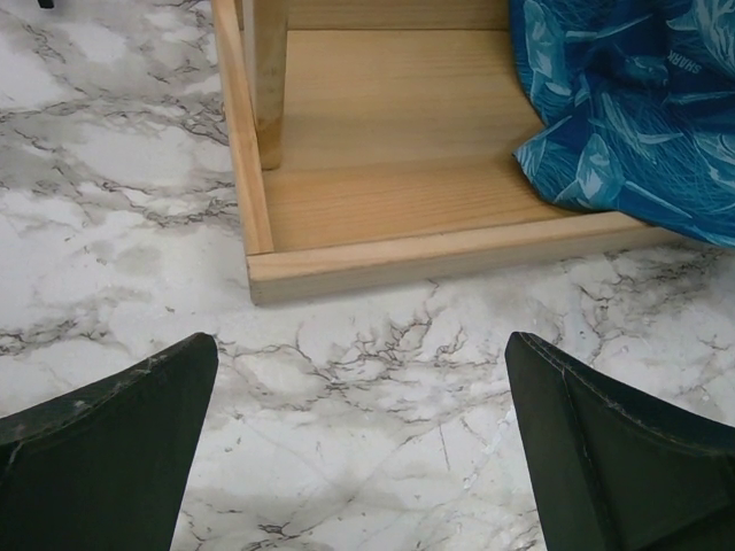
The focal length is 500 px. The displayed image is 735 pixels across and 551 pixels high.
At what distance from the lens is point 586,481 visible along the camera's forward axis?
9.1cm

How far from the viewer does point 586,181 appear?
357 mm

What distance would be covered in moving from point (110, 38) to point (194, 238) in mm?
173

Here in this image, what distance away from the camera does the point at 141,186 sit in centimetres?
34.5

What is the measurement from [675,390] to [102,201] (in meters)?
0.440

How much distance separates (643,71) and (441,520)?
366 millimetres

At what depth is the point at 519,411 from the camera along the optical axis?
0.135 meters

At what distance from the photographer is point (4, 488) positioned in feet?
0.216

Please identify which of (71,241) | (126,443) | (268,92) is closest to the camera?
(126,443)

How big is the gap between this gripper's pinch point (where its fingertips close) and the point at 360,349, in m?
0.190

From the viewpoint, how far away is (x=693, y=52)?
0.331m

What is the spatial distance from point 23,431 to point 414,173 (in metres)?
0.333

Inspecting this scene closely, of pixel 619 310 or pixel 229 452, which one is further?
pixel 619 310

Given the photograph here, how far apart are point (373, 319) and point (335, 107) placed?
0.557 ft

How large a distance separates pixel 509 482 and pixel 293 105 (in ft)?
1.031

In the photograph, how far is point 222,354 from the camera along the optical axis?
0.320 meters

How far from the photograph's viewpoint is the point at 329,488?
306mm

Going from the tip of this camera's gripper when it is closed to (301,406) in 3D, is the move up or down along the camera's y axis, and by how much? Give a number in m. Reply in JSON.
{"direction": "down", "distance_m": 0.064}

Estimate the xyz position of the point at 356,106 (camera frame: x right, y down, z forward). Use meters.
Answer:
(-0.008, -0.133, 0.392)

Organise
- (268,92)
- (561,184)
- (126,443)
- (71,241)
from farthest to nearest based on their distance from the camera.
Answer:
(561,184) → (71,241) → (268,92) → (126,443)

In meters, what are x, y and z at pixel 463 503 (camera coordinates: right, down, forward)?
(0.063, 0.149, 0.318)

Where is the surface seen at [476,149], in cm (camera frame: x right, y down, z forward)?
(8.9, -10.2, 40.0)

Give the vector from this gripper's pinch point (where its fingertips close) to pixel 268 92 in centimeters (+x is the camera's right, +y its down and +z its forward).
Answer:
(-5.5, -12.4, 13.3)

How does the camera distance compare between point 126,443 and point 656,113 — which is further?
point 656,113

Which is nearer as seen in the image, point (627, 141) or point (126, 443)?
point (126, 443)

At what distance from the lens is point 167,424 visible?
115mm

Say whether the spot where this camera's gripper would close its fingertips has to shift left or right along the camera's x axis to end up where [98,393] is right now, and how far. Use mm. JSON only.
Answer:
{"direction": "left", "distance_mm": 52}
